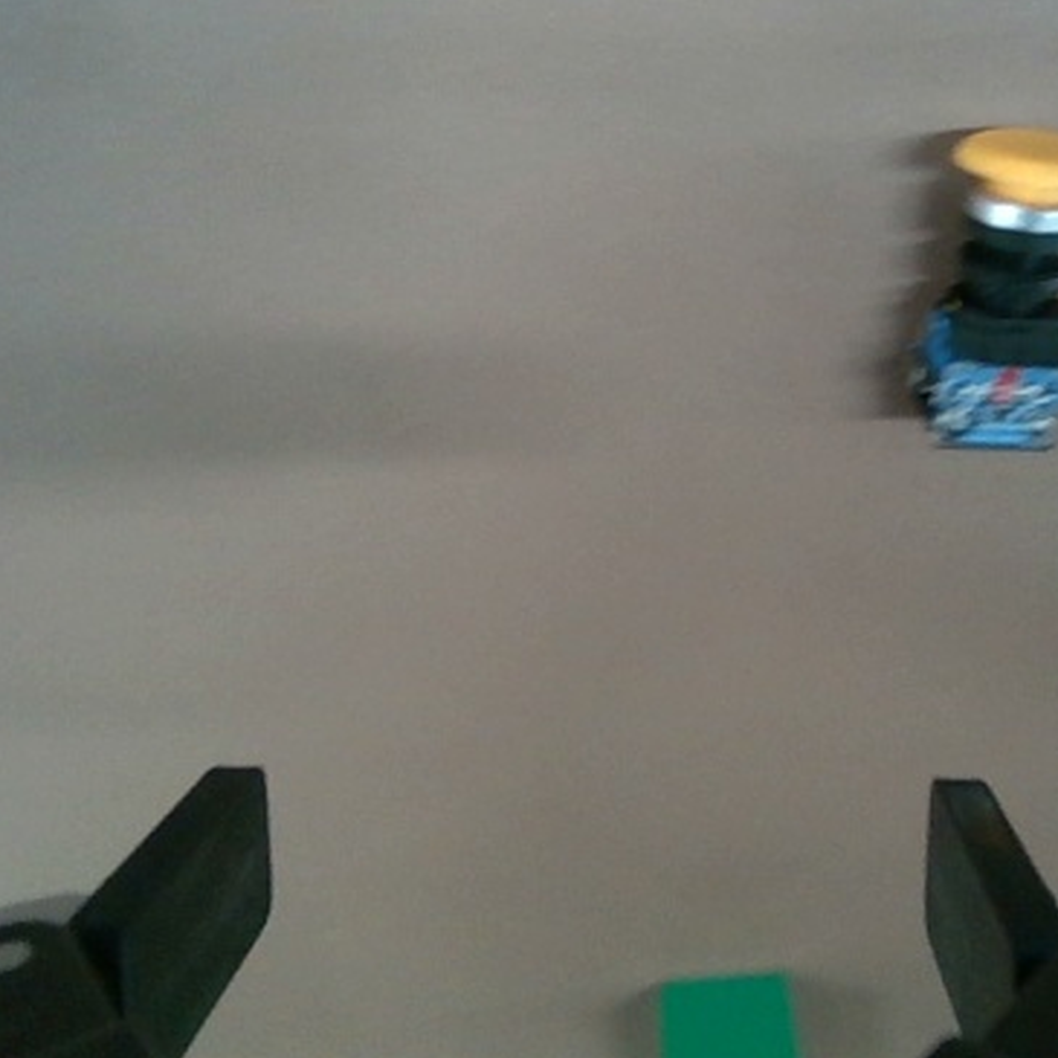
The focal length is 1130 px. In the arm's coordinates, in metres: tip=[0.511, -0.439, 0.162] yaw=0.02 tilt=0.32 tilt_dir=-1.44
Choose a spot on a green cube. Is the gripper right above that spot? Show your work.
Green cube: pixel (729, 1027)
Going straight down, the gripper lands at: (609, 397)
Gap right in the picture ≈ 0.033 m
Gap up in the picture ≈ -0.247 m
Picture right, in the arm's axes = (cos(yaw), sin(yaw)) = (cos(0.02), sin(0.02)) = (1.000, 0.020)
Picture up, in the arm's axes = (-sin(yaw), cos(yaw)) = (-0.020, 1.000)
Move = gap right · picture right + gap up · picture up = 0.033 · (1.000, 0.020) + (-0.247) · (-0.020, 1.000) = (0.038, -0.246) m
Goal = tip + move = (0.511, -0.439) + (0.038, -0.246) = (0.549, -0.685) m
Length of the move = √(0.038² + (-0.246)²) = 0.249 m
Lined up (within 0.02 m)? 0.249 ≥ 0.02, so no
